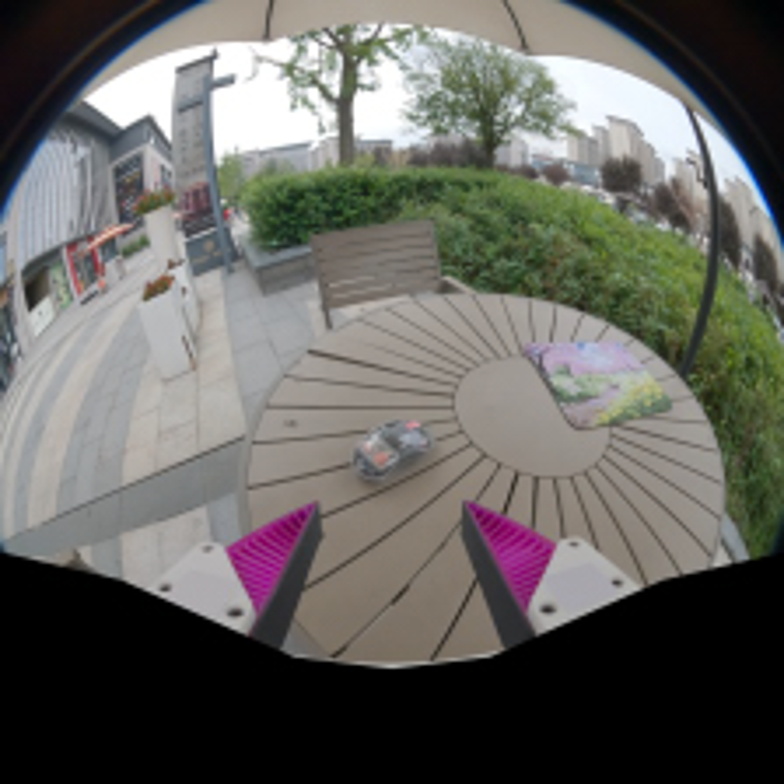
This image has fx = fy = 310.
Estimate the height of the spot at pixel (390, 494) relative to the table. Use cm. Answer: 0.0
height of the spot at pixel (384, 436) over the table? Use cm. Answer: 2.3
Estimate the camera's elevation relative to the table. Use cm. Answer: 29.8
